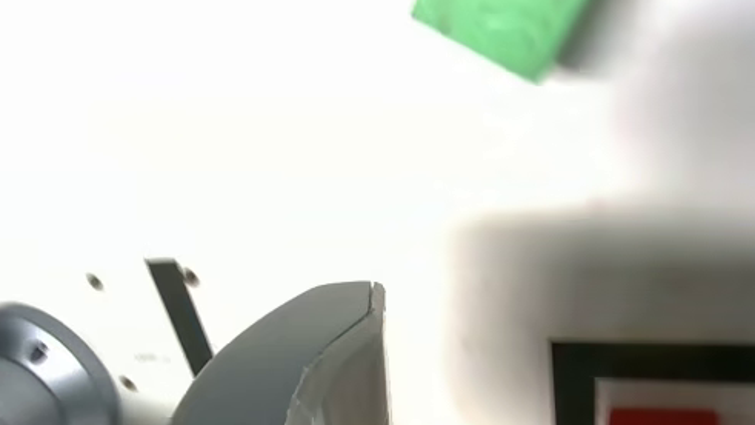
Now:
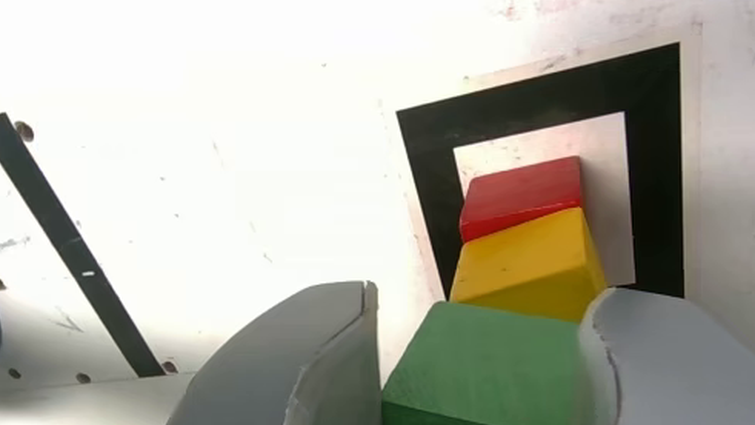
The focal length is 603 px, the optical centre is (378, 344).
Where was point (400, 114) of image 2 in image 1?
[554, 343]
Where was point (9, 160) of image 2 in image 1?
[169, 297]
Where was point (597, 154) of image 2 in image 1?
[733, 413]
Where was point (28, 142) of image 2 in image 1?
[191, 286]
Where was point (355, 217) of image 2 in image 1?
[487, 411]
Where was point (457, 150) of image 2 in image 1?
[598, 379]
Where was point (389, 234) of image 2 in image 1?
out of view
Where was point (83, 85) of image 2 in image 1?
[256, 256]
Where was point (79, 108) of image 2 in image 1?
[246, 272]
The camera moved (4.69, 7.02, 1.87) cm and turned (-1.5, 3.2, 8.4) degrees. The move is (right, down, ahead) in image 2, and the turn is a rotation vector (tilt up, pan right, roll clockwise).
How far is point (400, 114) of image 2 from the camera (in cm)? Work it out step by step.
Same point in image 1: (554, 343)
Lens distortion: small
Corrected for the turn = (554, 343) rotated by (1.5, -3.2, -8.4) degrees = (515, 304)
Shift in y = 304 − 114 = 190 px
Pixels from centre = 304 − 344 = -40 px
Depth = (focal length × move down − pixels from centre × move ahead) / shift = (603 × 7.02 − (-40) × 1.87) / 190 = (4233.06 − (-74.8)) / 190 = 4307.86 / 190 = 22.7 cm
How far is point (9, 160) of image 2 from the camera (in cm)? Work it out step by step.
Same point in image 1: (169, 297)
Lens distortion: small
Corrected for the turn = (169, 297) rotated by (1.5, -3.2, -8.4) degrees = (124, 314)
Shift in y = 314 − 160 = 154 px
Pixels from centre = 314 − 344 = -30 px
Depth = (focal length × move down − pixels from centre × move ahead) / shift = (603 × 7.02 − (-30) × 1.87) / 154 = (4233.06 − (-56.1)) / 154 = 4289.16 / 154 = 27.9 cm
